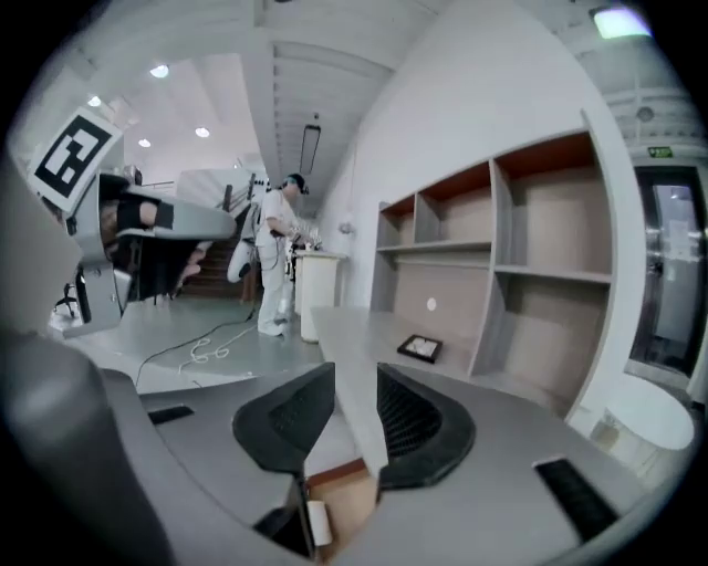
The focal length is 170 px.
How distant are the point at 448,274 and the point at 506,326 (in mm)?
277

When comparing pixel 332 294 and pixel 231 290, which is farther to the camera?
pixel 231 290

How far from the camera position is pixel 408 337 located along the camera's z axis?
58.1 cm

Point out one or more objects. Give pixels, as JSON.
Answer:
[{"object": "brown drawer", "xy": [345, 504]}]

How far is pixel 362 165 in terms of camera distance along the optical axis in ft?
4.983

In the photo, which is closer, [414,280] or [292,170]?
[414,280]

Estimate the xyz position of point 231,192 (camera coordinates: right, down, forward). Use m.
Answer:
(-3.411, -2.433, 3.632)

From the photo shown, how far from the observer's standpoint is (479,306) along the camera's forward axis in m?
0.459

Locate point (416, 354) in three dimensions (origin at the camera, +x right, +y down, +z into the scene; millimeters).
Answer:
(175, 211, 442)

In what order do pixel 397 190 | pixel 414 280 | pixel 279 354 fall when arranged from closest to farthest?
pixel 414 280, pixel 397 190, pixel 279 354

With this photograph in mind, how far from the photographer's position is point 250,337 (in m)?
1.245

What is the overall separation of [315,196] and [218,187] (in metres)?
2.487

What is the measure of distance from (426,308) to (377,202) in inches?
34.76

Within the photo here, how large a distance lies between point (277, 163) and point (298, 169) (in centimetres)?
46.6

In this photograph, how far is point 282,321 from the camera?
174.4 cm

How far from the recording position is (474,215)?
1.581 ft

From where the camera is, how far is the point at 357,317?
0.779 meters

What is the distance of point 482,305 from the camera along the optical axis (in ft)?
1.470
